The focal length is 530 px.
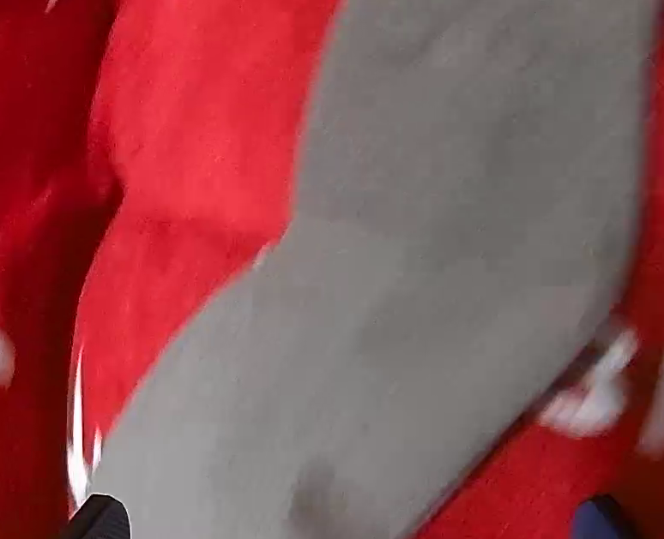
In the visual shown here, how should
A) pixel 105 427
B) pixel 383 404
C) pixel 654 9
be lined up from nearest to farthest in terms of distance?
pixel 654 9, pixel 383 404, pixel 105 427

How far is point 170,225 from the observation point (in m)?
0.268

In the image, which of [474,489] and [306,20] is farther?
[306,20]

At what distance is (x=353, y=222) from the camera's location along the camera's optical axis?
16.6 centimetres

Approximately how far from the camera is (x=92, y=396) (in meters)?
0.305

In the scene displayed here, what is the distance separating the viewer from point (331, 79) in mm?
166

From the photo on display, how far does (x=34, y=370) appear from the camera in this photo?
32.1 centimetres

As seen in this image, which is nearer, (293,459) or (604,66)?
(604,66)

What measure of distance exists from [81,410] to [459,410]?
28.0cm

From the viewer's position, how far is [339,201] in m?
0.170

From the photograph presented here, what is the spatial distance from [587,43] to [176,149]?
19.9 cm

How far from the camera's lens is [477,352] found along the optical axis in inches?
5.10

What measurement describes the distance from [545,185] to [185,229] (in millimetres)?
183

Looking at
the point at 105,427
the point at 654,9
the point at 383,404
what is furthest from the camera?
the point at 105,427

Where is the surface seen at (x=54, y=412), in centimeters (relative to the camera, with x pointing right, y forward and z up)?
(-20.4, 33.9, -9.8)

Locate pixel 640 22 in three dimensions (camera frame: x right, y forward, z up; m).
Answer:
(0.068, 0.096, 0.059)

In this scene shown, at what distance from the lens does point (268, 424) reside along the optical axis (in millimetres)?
177

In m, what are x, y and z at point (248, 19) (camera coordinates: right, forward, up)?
(-0.034, 0.197, 0.103)

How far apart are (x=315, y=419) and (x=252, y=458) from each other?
0.036 m

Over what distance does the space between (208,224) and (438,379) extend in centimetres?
14.2

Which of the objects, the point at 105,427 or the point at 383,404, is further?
the point at 105,427

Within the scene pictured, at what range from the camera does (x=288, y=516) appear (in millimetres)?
165

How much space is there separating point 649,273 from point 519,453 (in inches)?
2.15
